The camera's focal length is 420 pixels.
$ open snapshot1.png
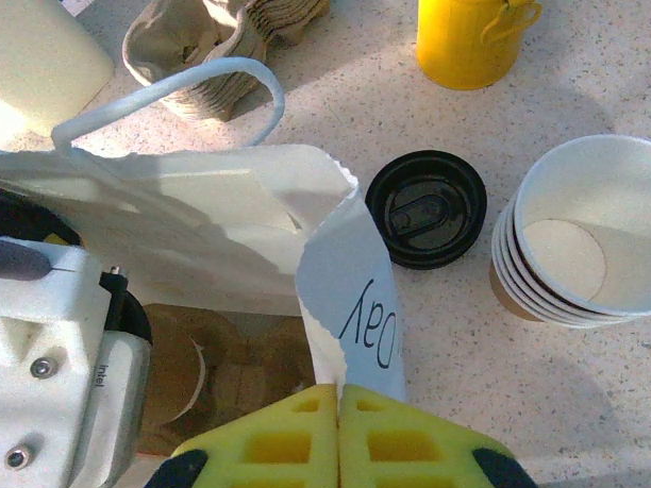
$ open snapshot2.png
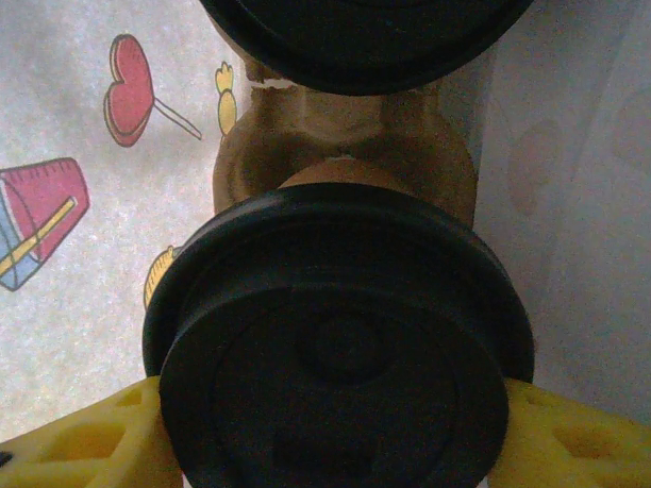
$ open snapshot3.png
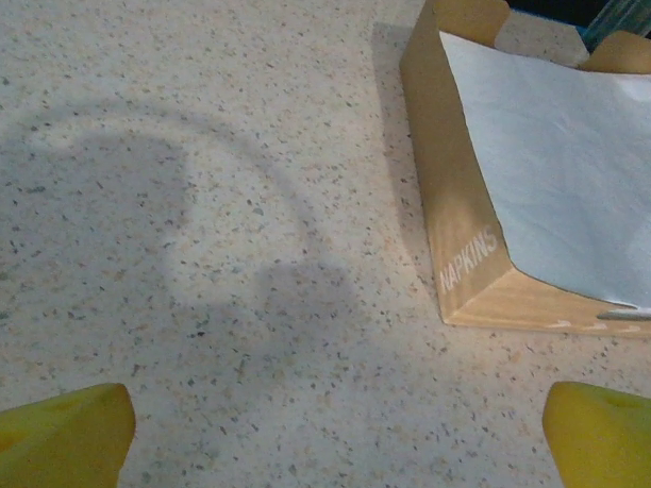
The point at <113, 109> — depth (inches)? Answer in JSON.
{"value_in": 8.9}
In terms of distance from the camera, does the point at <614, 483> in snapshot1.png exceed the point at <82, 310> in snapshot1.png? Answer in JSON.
{"value": true}
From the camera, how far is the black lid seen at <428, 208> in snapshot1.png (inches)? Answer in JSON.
{"value_in": 12.8}
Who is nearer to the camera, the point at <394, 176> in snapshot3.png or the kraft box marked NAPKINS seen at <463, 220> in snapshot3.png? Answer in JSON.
{"value": "kraft box marked NAPKINS seen at <463, 220> in snapshot3.png"}
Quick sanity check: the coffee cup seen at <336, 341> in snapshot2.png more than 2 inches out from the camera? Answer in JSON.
{"value": true}
